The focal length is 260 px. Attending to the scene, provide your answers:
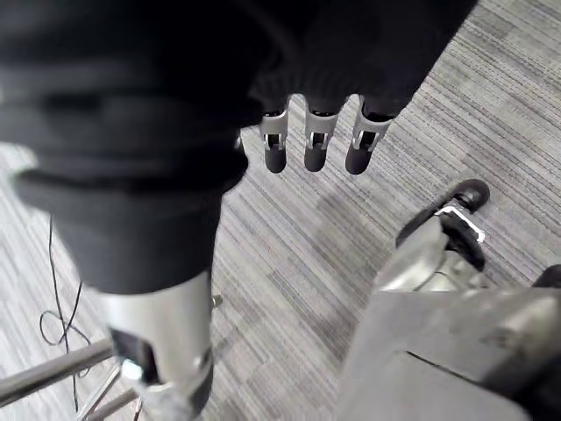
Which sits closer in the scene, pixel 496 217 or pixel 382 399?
pixel 382 399

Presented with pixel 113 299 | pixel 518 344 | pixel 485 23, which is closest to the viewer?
pixel 113 299

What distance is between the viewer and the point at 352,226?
1.951 feet

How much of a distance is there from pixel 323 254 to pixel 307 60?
573 millimetres

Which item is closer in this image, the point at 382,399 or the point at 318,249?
the point at 382,399

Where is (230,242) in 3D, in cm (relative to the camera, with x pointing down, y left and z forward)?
(5.7, 11.4, 70.4)

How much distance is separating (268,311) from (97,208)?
0.657m

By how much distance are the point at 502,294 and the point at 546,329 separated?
2.6 centimetres

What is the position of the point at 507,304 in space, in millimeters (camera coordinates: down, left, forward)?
(43, -119, 134)

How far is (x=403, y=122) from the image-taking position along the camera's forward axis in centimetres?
55.4

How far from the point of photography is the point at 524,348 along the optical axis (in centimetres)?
11.8

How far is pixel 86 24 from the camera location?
0.037 meters

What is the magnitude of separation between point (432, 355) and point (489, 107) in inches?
21.79

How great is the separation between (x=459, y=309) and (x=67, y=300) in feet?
3.552

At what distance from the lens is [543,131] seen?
18.18 inches

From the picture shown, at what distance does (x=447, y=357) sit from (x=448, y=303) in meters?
0.040

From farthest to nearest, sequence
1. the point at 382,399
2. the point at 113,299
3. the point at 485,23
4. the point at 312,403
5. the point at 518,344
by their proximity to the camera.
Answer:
the point at 312,403, the point at 485,23, the point at 382,399, the point at 518,344, the point at 113,299

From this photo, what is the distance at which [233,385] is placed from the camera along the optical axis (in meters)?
0.696

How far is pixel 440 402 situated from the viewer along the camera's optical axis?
12.3cm

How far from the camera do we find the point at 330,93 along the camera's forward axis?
84 millimetres

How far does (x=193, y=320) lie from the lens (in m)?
0.069

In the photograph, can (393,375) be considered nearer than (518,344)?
No

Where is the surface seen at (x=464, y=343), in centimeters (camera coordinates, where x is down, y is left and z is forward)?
(6.3, -9.8, 13.6)
